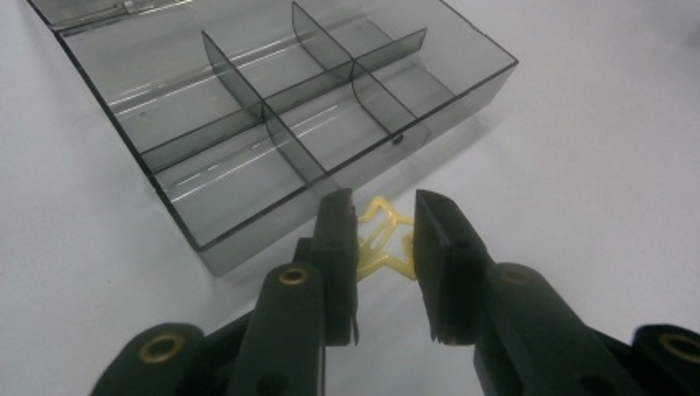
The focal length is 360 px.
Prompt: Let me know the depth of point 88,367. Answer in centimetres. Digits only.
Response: 13.3

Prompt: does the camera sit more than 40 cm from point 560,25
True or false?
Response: False

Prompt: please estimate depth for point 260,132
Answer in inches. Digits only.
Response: 7.4

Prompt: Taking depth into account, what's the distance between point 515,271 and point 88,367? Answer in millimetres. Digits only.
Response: 153

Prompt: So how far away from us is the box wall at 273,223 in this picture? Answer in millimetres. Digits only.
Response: 135

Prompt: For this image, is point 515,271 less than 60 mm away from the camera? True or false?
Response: False

